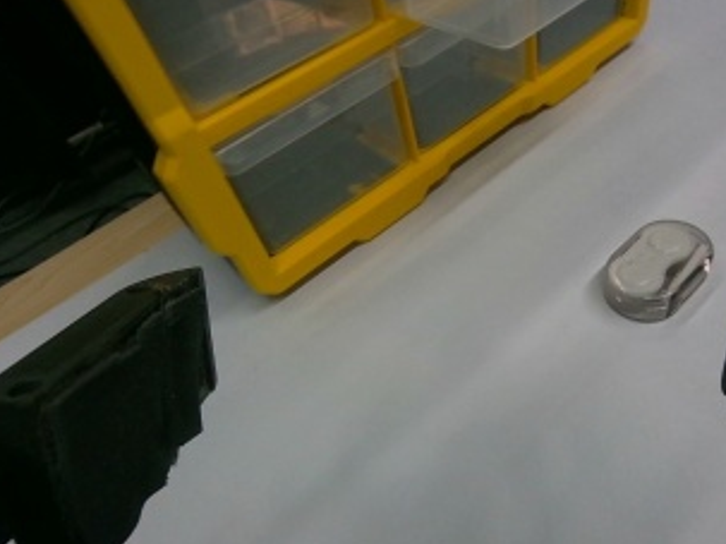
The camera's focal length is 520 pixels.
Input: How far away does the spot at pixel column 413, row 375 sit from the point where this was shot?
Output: around 10.7 inches
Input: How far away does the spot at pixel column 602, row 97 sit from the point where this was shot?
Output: around 15.5 inches
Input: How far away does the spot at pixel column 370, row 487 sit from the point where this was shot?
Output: around 9.4 inches
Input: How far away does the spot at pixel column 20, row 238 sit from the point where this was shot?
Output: around 66.9 inches
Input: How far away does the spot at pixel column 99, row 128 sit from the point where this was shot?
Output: around 67.0 inches
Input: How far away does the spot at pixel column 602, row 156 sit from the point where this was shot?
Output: around 13.6 inches
